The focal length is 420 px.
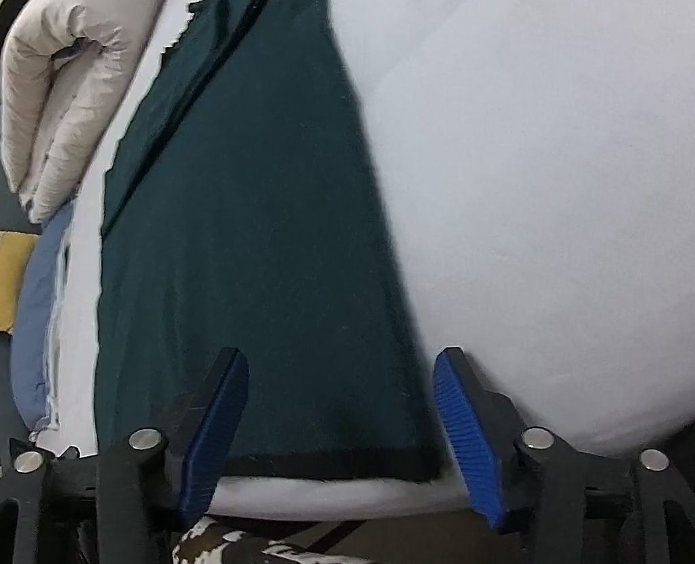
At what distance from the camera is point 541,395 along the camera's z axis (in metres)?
0.11

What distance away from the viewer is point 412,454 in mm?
133

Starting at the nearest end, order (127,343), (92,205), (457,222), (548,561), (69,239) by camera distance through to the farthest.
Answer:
(548,561) < (457,222) < (127,343) < (92,205) < (69,239)

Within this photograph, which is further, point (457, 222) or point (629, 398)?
point (457, 222)

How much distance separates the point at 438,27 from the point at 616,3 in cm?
8.4

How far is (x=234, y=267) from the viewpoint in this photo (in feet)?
0.78

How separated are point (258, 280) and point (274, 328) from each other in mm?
31

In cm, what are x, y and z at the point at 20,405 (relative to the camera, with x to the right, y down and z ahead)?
(-93.7, 37.4, 90.3)

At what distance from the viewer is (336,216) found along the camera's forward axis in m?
0.18

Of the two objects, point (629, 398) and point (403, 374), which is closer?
point (629, 398)

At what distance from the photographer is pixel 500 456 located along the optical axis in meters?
0.07

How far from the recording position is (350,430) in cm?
15.6

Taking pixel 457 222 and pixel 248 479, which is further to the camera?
pixel 248 479

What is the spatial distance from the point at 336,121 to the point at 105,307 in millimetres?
409

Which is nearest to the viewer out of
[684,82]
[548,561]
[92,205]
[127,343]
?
[548,561]

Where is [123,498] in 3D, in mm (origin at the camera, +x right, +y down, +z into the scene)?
(-38, 38, 58)

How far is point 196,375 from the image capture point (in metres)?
0.25

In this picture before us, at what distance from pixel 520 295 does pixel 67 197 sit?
53.87 inches

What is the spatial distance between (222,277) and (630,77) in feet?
0.76

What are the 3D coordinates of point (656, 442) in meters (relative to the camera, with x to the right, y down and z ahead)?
(0.086, 0.047, 0.088)

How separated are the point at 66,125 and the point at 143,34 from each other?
0.33 m

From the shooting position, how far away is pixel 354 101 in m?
0.20

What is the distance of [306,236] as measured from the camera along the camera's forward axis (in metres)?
0.20
